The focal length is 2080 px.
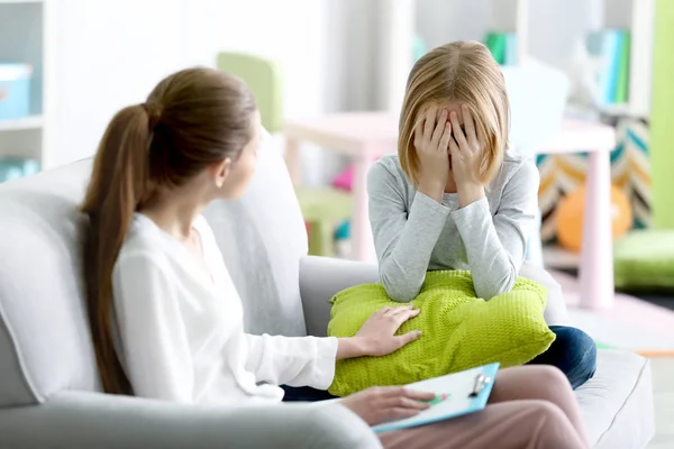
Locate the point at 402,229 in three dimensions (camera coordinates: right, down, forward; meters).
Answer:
(0.12, 0.01, 3.65)

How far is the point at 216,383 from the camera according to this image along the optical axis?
301cm

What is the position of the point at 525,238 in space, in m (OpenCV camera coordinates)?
(0.34, 0.03, 3.73)

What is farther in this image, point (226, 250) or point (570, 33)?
point (570, 33)

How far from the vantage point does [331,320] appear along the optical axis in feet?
12.2

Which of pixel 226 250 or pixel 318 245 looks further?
pixel 318 245

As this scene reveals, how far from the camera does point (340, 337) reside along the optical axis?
3534 mm

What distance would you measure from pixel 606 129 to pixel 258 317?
288cm

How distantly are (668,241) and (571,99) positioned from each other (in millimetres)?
752

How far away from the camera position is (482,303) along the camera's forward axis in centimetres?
346

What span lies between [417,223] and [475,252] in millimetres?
111

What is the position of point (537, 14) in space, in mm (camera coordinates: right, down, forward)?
(738, -775, 7650)

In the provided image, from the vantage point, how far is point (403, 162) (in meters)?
3.62

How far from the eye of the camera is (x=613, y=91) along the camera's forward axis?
7.45 metres

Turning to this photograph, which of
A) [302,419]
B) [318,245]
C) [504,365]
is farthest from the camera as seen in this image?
[318,245]

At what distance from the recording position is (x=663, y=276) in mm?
7005

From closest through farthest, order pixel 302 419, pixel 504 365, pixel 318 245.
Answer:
pixel 302 419, pixel 504 365, pixel 318 245

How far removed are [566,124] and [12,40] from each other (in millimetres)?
1771

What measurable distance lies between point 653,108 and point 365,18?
120cm

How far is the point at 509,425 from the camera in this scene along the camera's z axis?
2863 millimetres

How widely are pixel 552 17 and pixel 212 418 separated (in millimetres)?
5191

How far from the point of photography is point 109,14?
7024 millimetres

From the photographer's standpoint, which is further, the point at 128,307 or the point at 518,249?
the point at 518,249
